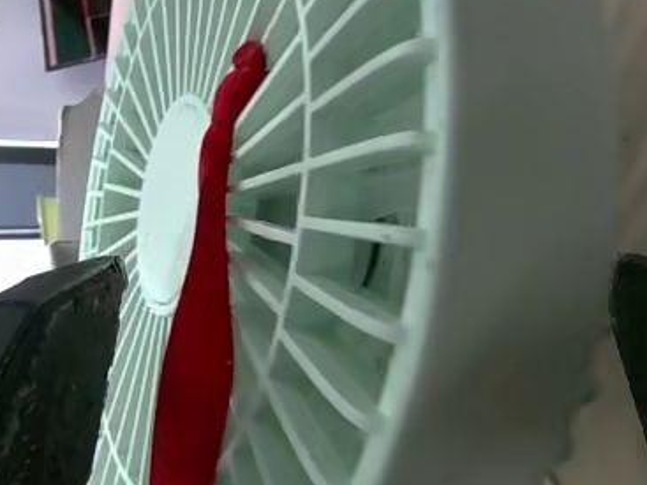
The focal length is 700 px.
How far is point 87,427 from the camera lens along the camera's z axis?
3.36 inches

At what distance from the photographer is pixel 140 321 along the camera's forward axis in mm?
136

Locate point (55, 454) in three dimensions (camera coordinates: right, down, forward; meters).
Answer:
(-0.029, 0.023, 0.074)

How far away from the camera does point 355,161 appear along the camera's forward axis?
0.231 ft

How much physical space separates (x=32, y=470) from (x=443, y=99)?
0.05m

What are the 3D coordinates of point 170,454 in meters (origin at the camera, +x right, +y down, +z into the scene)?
(-0.021, 0.028, 0.094)

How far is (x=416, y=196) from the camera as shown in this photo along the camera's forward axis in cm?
6.5

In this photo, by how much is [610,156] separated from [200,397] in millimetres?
60

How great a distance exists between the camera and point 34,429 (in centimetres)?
6.9

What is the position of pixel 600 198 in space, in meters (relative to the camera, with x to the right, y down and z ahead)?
(0.026, -0.004, 0.065)

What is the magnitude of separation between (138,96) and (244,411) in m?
0.10

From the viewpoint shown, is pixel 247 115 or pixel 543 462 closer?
pixel 543 462

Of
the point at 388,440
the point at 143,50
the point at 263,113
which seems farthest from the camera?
the point at 143,50

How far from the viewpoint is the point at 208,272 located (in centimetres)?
9.8

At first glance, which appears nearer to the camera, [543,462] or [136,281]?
[543,462]

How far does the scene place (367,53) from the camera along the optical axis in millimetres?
78

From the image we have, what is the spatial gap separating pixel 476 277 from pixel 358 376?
0.02 metres

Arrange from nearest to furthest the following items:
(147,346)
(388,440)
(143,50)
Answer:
1. (388,440)
2. (147,346)
3. (143,50)

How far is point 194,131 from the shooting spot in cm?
12.8

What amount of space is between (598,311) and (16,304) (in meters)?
0.06

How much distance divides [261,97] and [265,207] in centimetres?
1.6

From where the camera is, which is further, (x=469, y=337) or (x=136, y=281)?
(x=136, y=281)

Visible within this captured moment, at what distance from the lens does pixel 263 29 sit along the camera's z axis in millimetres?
108
